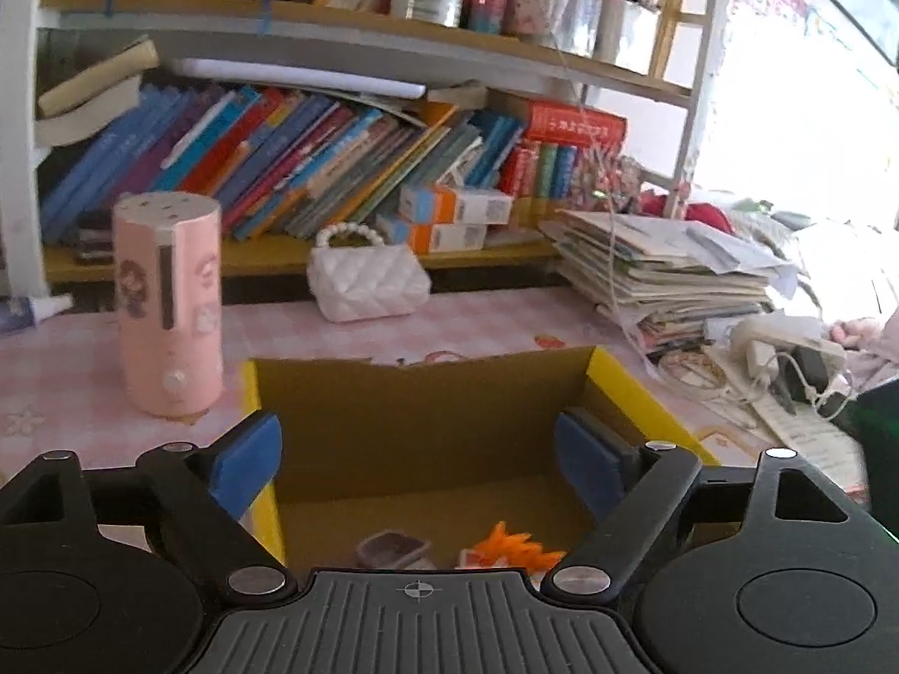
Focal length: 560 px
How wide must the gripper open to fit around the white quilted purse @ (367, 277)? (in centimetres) Around 12.9 cm.
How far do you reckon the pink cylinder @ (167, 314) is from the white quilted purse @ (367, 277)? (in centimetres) Around 26.6 cm.
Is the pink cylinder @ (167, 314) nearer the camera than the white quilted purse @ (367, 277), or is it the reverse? The pink cylinder.
